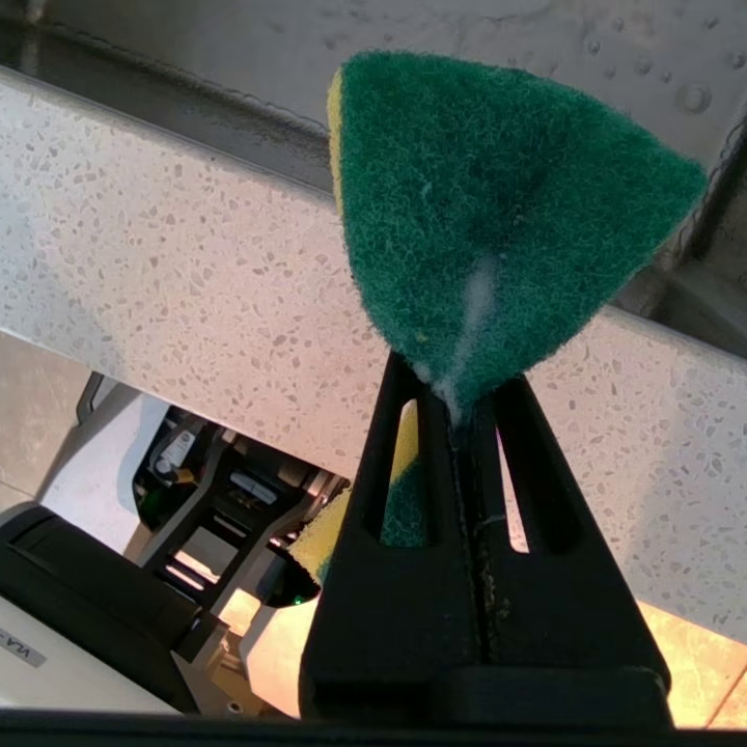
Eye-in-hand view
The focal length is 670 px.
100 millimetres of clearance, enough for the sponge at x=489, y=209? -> yes
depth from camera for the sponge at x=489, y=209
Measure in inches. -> 3.9 inches
